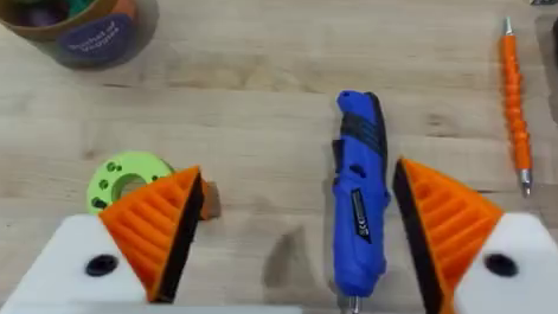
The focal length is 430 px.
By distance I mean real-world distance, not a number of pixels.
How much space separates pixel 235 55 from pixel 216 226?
20.0cm

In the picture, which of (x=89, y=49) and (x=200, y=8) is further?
(x=200, y=8)

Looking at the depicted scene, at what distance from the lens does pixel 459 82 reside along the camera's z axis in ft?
1.580

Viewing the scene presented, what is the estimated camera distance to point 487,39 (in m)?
0.496

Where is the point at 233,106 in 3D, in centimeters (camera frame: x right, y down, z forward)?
(-5.0, -5.7, 48.7)

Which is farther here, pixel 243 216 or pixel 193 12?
pixel 193 12

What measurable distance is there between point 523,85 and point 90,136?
484 millimetres

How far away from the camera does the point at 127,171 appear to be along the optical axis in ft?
1.475

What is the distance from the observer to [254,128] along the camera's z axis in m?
0.477

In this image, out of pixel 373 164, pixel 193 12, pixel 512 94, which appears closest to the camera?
pixel 373 164

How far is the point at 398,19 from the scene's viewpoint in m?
0.509

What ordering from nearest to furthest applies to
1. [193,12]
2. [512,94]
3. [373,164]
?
1. [373,164]
2. [512,94]
3. [193,12]

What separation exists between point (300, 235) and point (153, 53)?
0.273 metres

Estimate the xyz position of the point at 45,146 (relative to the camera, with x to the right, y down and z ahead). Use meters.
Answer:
(-0.258, -0.012, 0.484)

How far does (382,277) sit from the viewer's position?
0.426 m

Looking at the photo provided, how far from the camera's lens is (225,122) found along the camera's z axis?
0.482m

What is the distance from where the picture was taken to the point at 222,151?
18.58 inches

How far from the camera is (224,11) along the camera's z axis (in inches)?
20.65

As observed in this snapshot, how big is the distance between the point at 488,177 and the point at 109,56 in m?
0.438

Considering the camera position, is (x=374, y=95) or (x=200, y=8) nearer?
(x=374, y=95)

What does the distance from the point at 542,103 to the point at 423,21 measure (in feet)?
0.525

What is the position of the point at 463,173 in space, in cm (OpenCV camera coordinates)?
(19.4, 1.7, 45.1)

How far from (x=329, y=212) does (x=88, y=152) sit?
0.888ft
